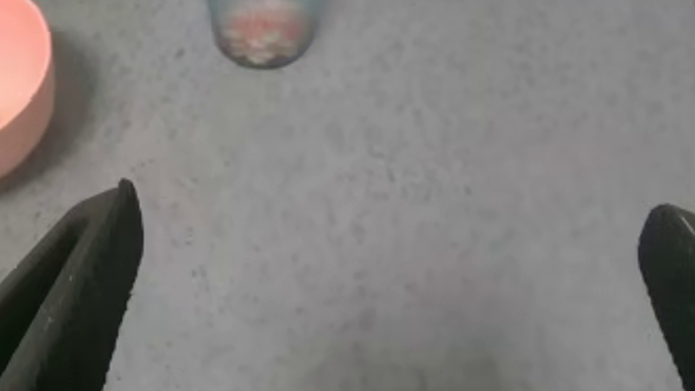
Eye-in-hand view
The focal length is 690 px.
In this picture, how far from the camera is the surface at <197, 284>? The camera is 0.394 m from the surface at <197, 284>.
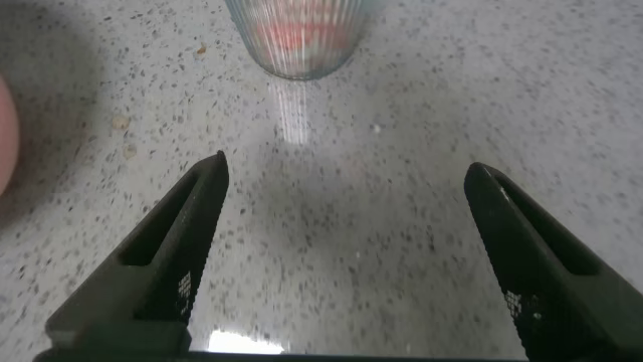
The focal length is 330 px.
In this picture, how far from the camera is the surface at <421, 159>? The camera is 0.187 m from the surface at <421, 159>.
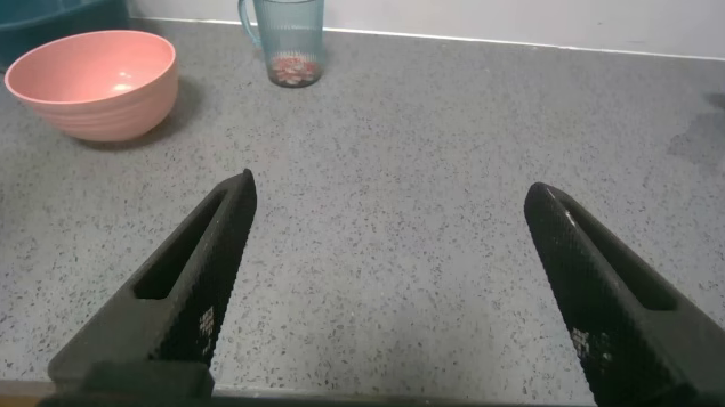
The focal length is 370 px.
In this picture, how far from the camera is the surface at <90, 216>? The camera is 0.320 m from the surface at <90, 216>.
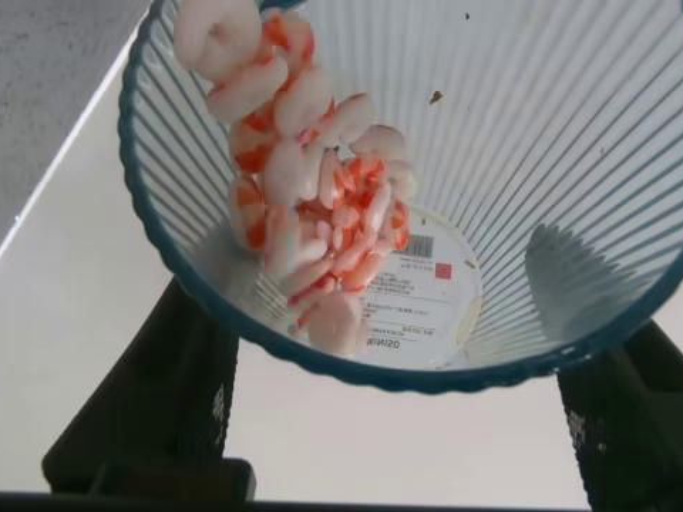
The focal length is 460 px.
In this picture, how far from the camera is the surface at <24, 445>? The camera is 0.469 m from the surface at <24, 445>.
